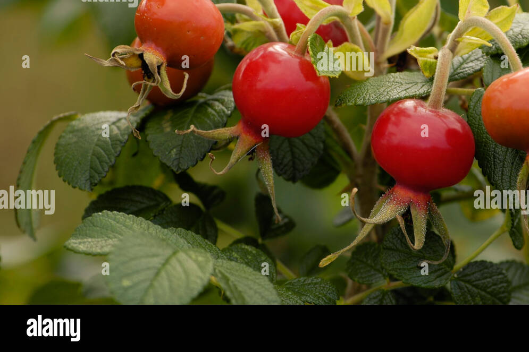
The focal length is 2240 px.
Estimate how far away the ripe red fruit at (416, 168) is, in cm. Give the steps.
Opposite edges: (393, 103), (329, 264)
Real size ≈ 3.9 cm
Size in the image = √((393 - 329)² + (264 - 103)²) = 173 px
Distance from the camera = focal length × real size / size in the image = 2240 × 3.9 / 173 = 50.5 cm
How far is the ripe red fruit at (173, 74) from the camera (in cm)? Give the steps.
Opposite edges: (130, 44), (213, 68)
Real size ≈ 2.0 cm
Size in the image = √((213 - 130)² + (68 - 44)²) = 86 px
Distance from the camera = focal length × real size / size in the image = 2240 × 2.0 / 86 = 52.1 cm
